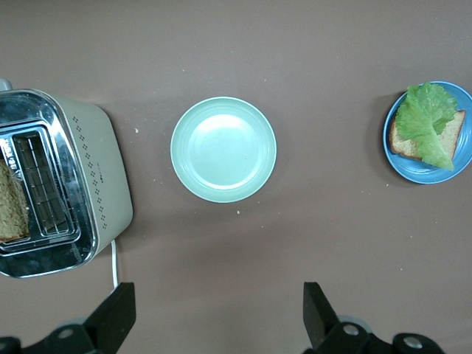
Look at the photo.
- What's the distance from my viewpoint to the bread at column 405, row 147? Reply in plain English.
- The bread at column 405, row 147 appears at a camera distance of 21.7 inches.
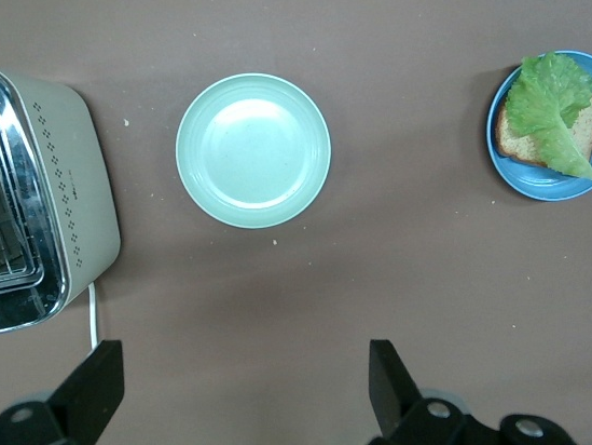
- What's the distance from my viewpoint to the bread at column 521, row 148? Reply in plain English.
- The bread at column 521, row 148 appears at a camera distance of 21.7 inches.
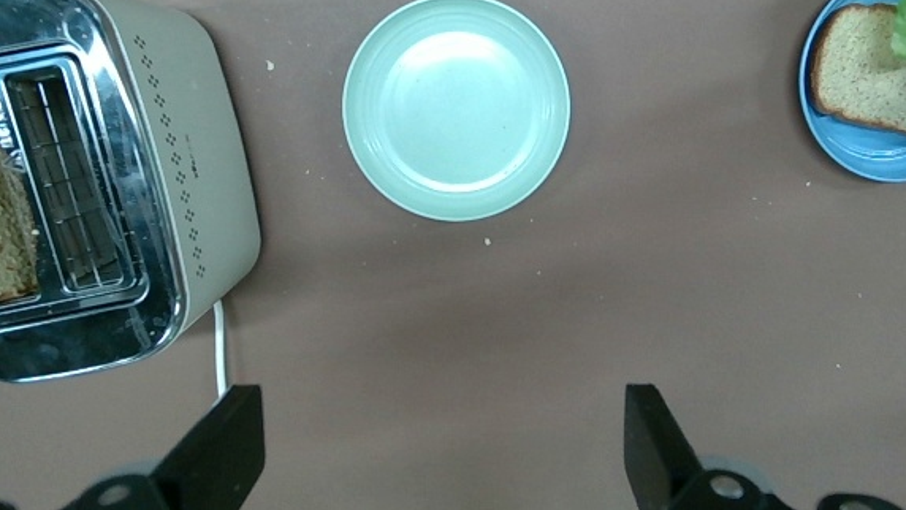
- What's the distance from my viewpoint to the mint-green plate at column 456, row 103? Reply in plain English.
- The mint-green plate at column 456, row 103 appears at a camera distance of 21.8 inches.
